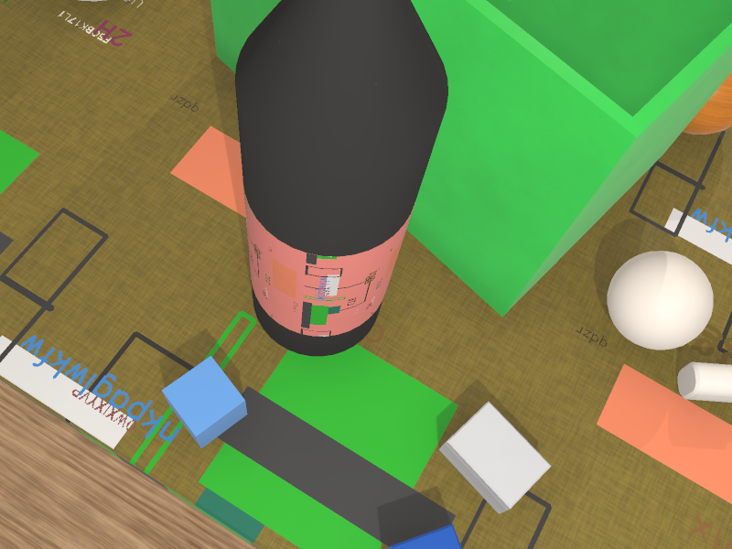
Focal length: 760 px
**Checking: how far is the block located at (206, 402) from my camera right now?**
roughly 0.451 m

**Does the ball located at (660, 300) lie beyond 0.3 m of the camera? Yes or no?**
yes

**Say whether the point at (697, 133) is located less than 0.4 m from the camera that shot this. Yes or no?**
no

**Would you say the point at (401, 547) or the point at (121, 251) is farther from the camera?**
the point at (121, 251)

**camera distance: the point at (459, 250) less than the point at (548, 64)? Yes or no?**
no

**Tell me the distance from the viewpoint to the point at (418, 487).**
roughly 0.478 m

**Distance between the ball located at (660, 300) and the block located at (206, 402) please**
roughly 0.288 m

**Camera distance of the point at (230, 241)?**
roughly 0.534 m

